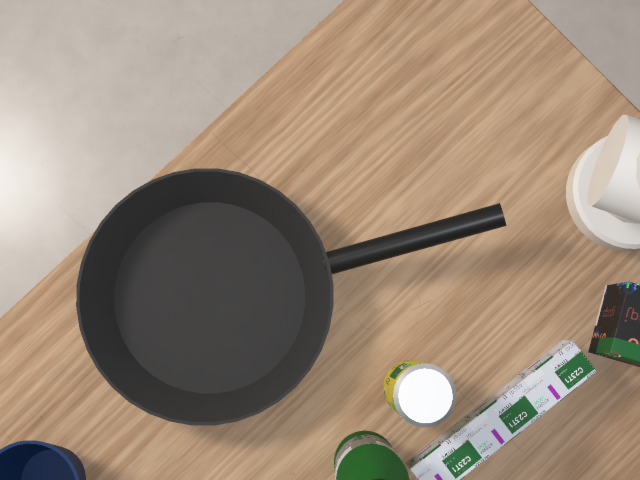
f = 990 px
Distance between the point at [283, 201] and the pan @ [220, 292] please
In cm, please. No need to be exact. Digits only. 11
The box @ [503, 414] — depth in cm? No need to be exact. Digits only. 91
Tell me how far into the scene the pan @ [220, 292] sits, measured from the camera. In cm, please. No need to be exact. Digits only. 96
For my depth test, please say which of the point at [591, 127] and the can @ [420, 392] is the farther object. point at [591, 127]
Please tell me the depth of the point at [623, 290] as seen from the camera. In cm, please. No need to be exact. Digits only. 90
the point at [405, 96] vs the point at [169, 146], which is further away point at [169, 146]
